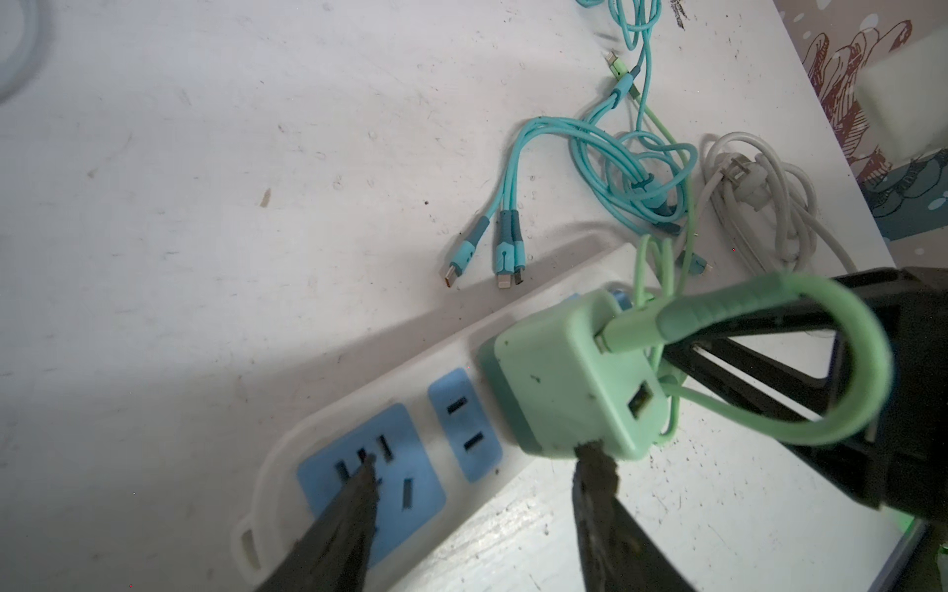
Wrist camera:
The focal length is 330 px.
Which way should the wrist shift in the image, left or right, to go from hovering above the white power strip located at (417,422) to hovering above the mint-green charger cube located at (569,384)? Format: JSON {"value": "right"}
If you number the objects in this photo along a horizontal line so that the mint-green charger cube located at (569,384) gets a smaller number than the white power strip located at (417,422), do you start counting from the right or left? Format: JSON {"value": "right"}
